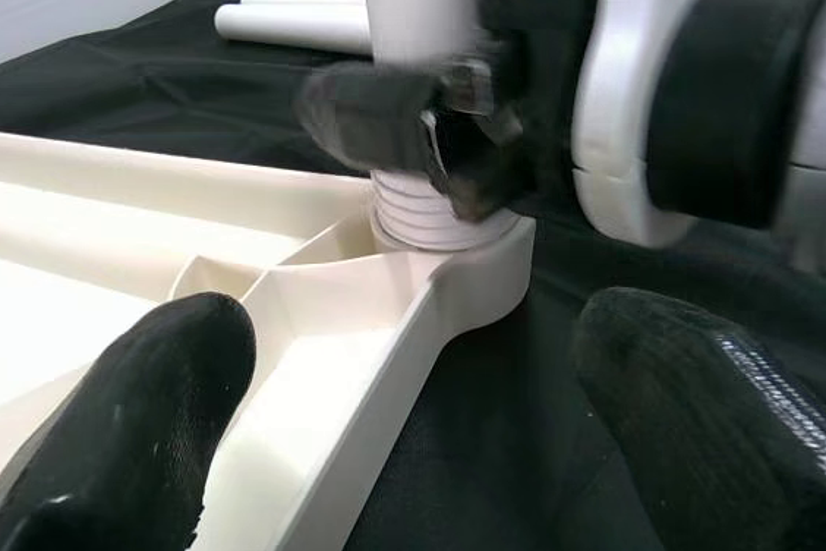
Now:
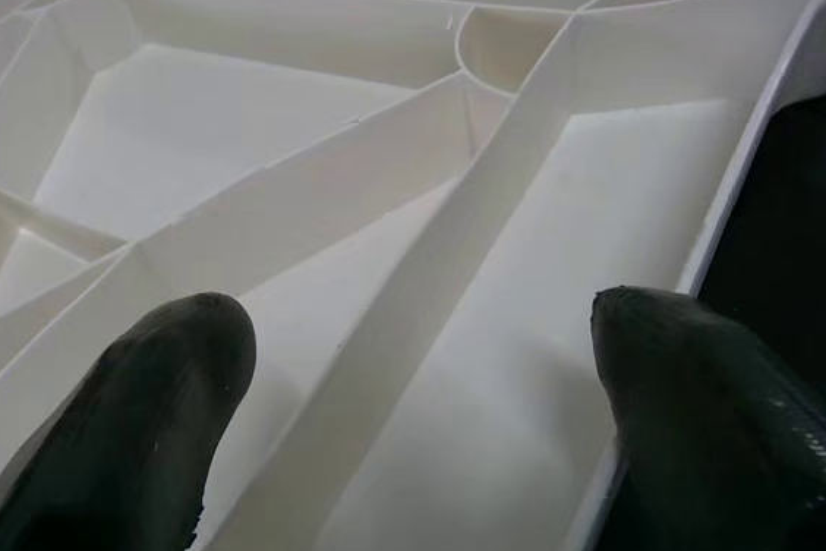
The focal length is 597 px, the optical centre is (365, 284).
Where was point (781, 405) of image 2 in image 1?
on the gripper
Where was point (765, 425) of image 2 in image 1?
on the gripper
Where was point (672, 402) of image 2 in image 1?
on the gripper
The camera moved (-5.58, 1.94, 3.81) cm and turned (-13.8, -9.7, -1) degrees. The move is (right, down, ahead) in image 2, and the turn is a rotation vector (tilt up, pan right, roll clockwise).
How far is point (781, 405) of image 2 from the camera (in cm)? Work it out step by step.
Same point in image 1: it moves with the camera, so can't triangulate
Estimated depth ~ 6.1 cm
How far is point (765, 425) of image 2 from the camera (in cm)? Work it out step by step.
Same point in image 1: it moves with the camera, so can't triangulate
Estimated depth ~ 6.1 cm
